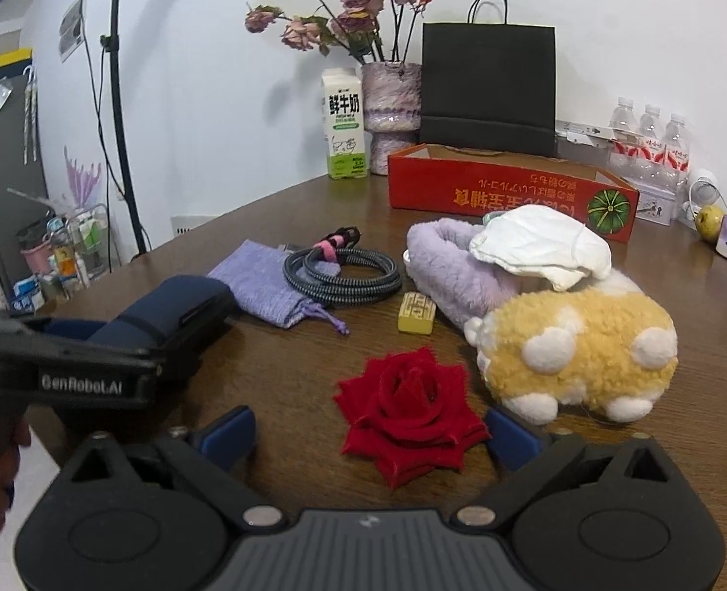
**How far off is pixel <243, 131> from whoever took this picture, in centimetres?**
95.9 cm

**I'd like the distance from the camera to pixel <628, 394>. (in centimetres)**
12.6 cm

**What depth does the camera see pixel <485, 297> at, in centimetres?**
18.3 cm

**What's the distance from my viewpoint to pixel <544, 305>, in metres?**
0.144 m

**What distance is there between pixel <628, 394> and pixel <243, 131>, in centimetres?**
109.6 cm

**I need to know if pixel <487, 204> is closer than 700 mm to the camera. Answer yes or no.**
yes

